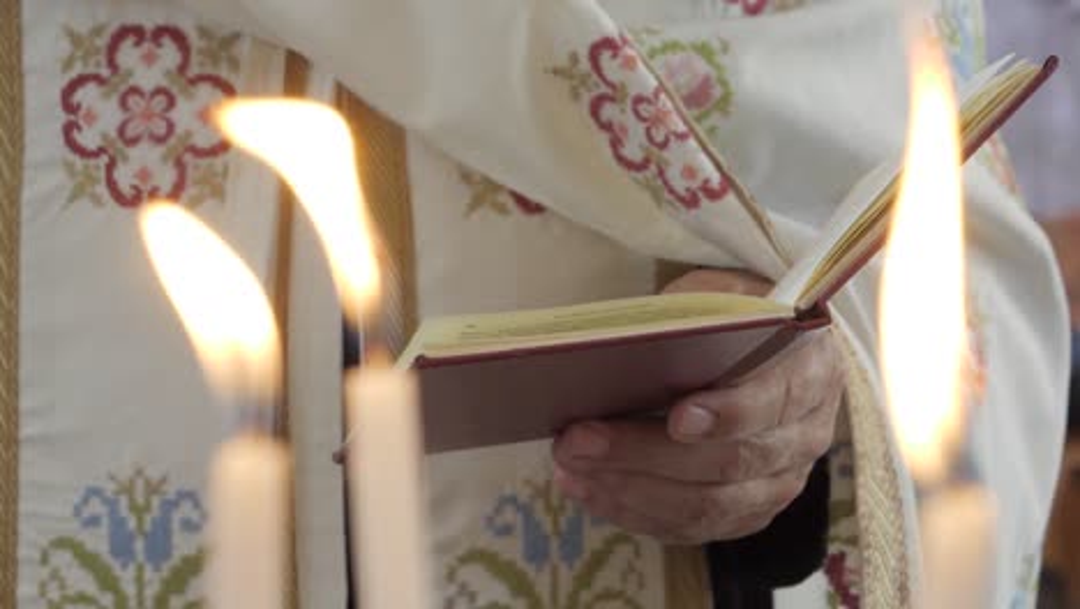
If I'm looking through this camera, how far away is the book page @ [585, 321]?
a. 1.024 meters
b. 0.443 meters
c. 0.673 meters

c. 0.673 meters

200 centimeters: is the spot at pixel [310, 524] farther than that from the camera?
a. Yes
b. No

b. No

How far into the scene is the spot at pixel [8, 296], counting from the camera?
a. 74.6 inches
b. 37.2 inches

b. 37.2 inches

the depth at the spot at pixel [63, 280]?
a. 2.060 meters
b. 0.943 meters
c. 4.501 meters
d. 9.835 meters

b. 0.943 meters

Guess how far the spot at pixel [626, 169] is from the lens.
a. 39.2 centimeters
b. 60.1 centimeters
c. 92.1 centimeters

c. 92.1 centimeters

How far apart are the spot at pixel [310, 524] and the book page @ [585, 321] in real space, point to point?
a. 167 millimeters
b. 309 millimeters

b. 309 millimeters

